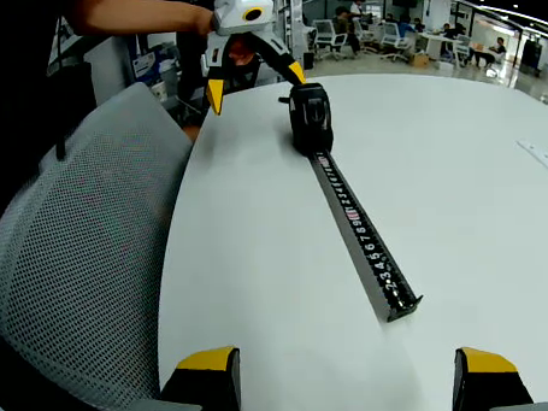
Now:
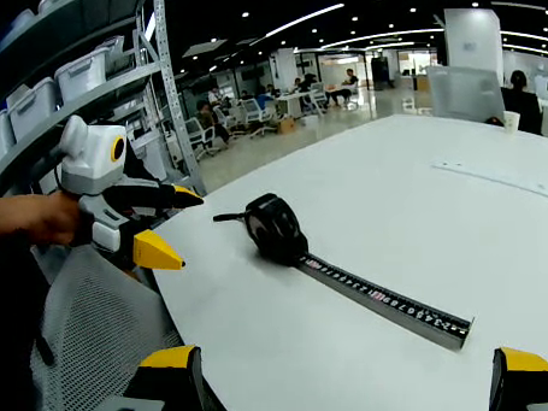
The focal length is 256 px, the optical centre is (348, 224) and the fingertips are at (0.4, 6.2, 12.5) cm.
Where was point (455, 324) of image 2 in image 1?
[400, 291]
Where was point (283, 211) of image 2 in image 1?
[316, 98]
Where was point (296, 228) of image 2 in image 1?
[326, 121]
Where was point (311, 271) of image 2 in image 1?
[317, 167]
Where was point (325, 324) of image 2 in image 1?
[295, 219]
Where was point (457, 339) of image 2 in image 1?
[387, 307]
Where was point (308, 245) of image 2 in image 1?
[333, 146]
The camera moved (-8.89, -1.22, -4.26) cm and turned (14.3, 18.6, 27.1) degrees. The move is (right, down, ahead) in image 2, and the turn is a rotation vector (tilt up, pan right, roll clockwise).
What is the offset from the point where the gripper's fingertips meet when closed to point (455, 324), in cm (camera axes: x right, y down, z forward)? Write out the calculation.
Match in image 1: (400, 291)
Lens distortion: too large to triangulate
Depth by eye ≈ 21.0 cm
Right of the camera ≈ 9.9 cm
Down from the camera ≈ 9.4 cm
From the fingertips = (right, down, depth) − fingertips = (9.9, 9.4, 21.0) − (0.4, 6.2, 12.5) = (9.5, 3.2, 8.5) cm
Between the fingers? no
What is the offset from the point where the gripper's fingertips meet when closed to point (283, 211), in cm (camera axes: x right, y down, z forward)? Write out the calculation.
Match in image 1: (316, 98)
Lens distortion: significant, but it mostly cancels in the depth
Without the rotation = (316, 98) rotated by (-14.3, -18.6, -27.1) degrees = (190, 206)
Shift in x = 190 − 283 = -93 px
Pixels from centre = 190 − 348 = -158 px
Depth = (focal length × move right − pixels from centre × move ahead) ÷ shift = (256 × (-8.89) − (-158) × (-4.26)) ÷ (-93) = (-2275.84 − 673.08) ÷ (-93) = -2948.92 ÷ (-93) = 31.7 cm
Right of the camera ≈ -8.3 cm
Down from the camera ≈ -1.6 cm
From the fingertips = (right, down, depth) − fingertips = (-8.3, -1.6, 31.7) − (0.4, 6.2, 12.5) = (-8.7, -7.8, 19.2) cm
Between the fingers? no
